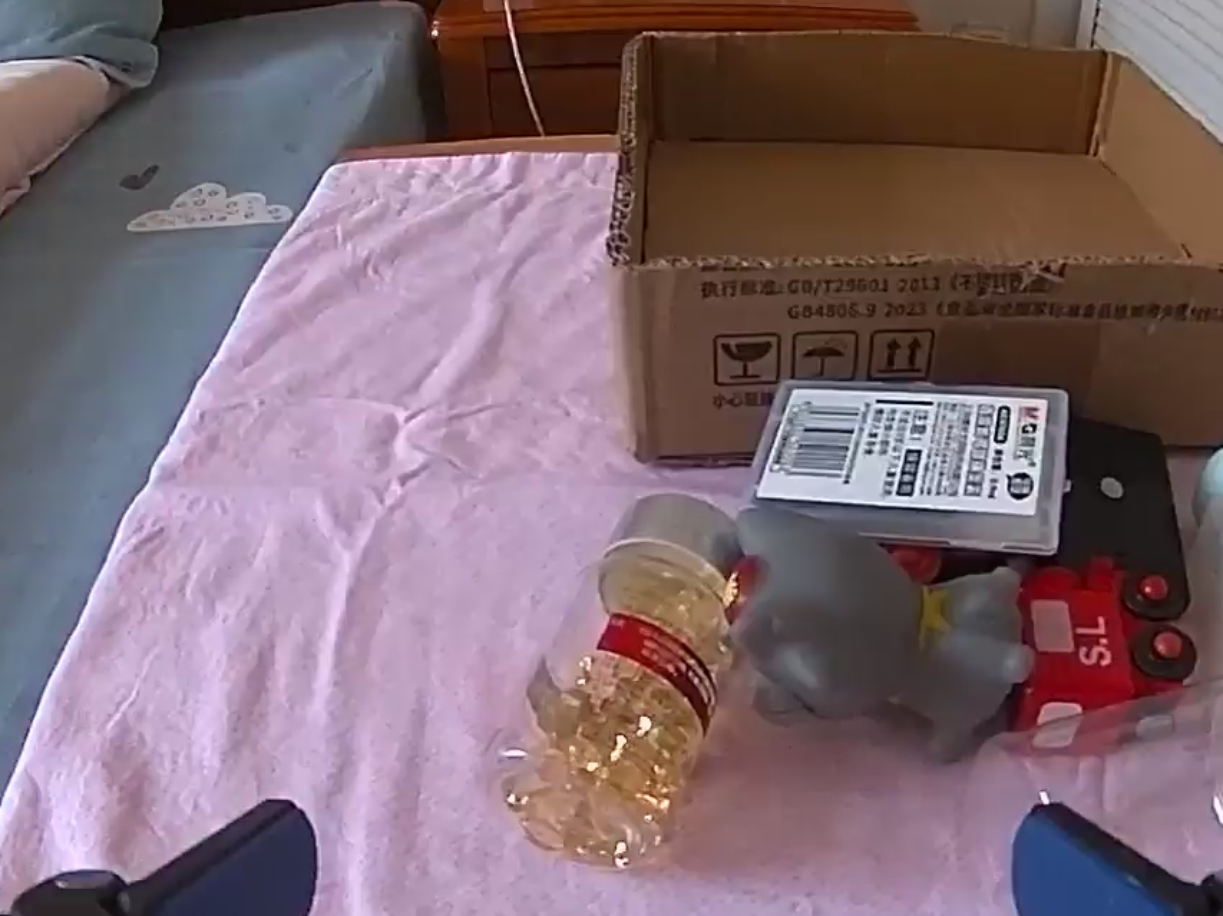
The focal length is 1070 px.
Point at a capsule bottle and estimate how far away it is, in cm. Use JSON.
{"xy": [627, 684], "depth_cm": 23.8}
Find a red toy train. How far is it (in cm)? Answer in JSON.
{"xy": [1093, 650], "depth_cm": 25.5}
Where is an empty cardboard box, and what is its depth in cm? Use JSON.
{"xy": [965, 343], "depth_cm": 31.3}
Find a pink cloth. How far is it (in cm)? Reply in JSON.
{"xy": [390, 599], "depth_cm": 31.1}
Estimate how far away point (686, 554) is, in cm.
26.7
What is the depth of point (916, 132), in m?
0.500
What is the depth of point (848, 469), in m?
0.287
